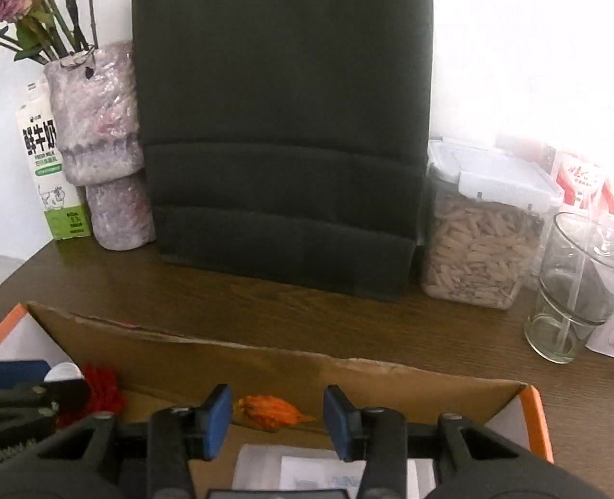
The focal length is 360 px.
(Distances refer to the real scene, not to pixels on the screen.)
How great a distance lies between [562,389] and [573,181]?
0.181 m

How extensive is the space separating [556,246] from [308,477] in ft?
0.821

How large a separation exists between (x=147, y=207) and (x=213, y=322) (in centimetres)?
18.0

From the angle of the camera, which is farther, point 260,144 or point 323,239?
point 323,239

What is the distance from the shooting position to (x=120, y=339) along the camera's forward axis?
0.188 metres

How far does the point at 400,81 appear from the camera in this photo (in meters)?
0.220

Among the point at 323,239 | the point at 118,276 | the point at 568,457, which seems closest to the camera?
the point at 568,457

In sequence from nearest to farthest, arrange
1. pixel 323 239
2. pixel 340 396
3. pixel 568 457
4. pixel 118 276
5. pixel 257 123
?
1. pixel 340 396
2. pixel 568 457
3. pixel 257 123
4. pixel 323 239
5. pixel 118 276

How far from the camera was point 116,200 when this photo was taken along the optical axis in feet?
1.169

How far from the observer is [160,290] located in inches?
12.80

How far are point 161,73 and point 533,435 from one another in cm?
36.0

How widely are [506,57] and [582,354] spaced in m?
0.288

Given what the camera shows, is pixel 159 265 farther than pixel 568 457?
Yes

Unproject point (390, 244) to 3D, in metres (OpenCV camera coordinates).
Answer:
(0.068, -0.005, 0.286)

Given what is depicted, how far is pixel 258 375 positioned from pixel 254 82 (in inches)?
8.40

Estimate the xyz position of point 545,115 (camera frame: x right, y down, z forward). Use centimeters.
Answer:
(23.5, -14.3, 27.8)

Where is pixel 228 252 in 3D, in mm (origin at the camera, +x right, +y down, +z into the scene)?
(-74, 2, 336)

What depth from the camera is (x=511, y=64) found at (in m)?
0.276

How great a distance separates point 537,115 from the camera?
283 millimetres

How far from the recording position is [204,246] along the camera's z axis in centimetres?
34.2

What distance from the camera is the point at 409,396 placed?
0.163m

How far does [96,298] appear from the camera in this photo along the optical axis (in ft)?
1.025

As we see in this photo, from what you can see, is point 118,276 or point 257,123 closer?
point 257,123
